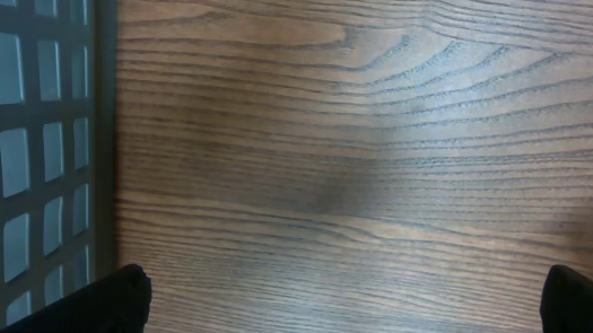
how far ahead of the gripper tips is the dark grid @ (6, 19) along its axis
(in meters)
0.071 m
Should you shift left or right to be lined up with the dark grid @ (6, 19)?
left
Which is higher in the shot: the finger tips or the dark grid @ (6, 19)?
the dark grid @ (6, 19)
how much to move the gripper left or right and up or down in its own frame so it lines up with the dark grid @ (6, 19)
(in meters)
left by 0.122 m; up by 0.059 m
